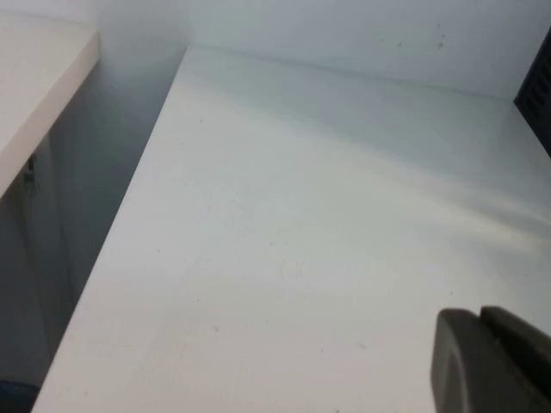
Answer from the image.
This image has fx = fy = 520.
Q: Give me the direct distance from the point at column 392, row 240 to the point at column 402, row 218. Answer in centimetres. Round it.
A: 3 centimetres
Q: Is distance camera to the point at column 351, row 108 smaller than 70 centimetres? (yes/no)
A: yes
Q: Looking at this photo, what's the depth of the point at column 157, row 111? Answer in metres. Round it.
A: 0.60 metres
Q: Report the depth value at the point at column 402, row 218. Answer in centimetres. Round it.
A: 39 centimetres
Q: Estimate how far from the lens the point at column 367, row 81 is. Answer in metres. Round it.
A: 0.56 metres
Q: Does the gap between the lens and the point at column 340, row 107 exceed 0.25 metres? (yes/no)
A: yes
